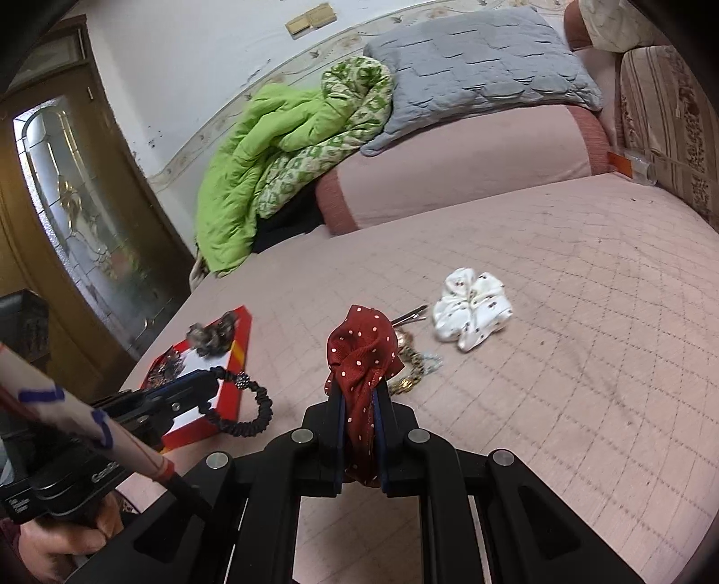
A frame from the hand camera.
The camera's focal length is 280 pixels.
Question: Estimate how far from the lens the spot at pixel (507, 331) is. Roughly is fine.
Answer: 24 cm

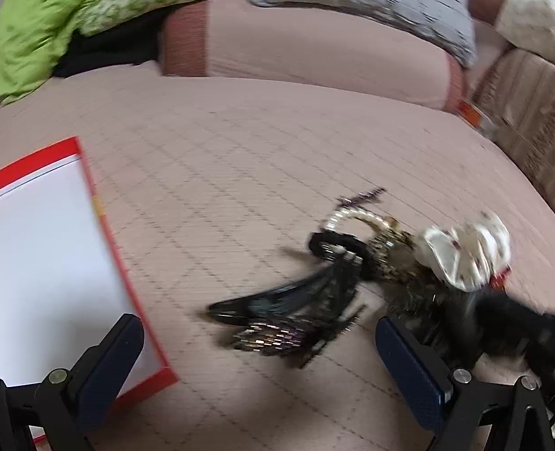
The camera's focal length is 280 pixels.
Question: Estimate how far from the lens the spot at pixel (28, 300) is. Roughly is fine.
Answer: 13 cm

